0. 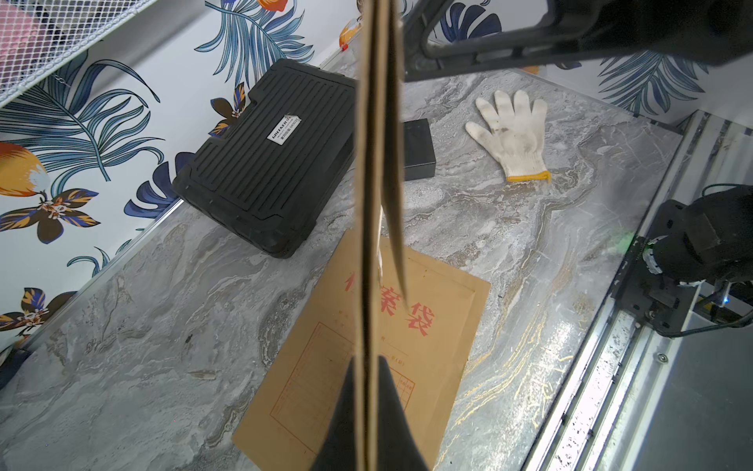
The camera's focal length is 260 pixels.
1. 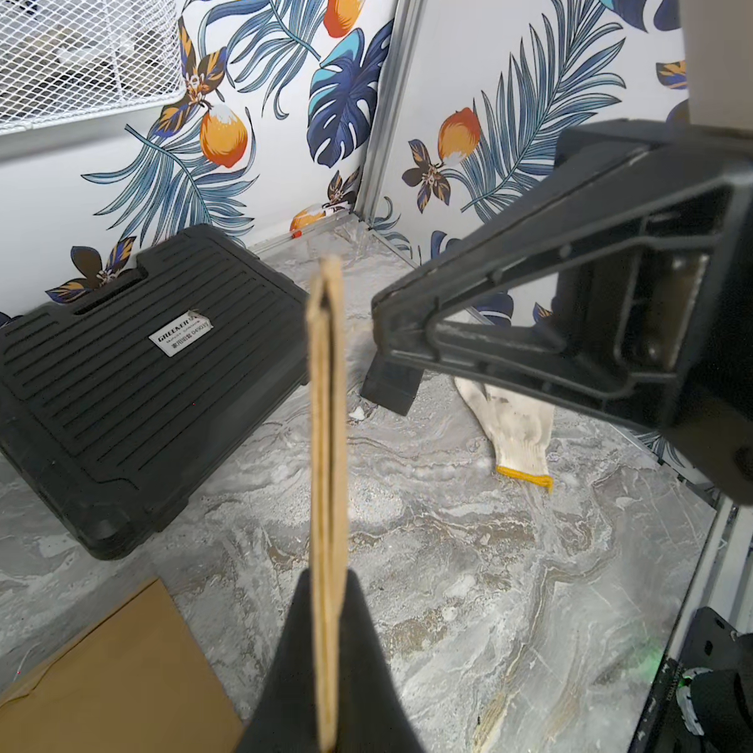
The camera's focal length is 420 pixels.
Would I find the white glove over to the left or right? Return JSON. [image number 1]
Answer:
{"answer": "right"}
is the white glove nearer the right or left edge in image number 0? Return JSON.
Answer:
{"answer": "right"}
